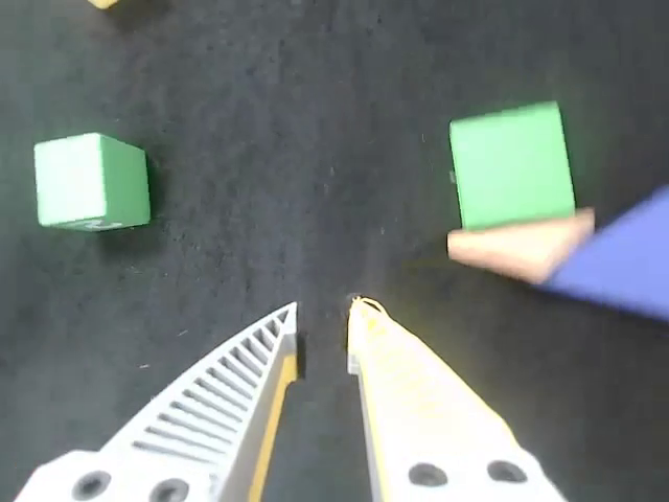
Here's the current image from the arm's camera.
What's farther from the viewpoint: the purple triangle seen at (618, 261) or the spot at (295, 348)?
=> The purple triangle seen at (618, 261)
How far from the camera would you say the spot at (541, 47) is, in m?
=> Approximately 0.160 m
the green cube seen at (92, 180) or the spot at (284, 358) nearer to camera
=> The spot at (284, 358)
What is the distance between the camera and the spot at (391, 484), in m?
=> Approximately 0.074 m
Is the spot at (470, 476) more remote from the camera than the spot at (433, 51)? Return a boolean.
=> False
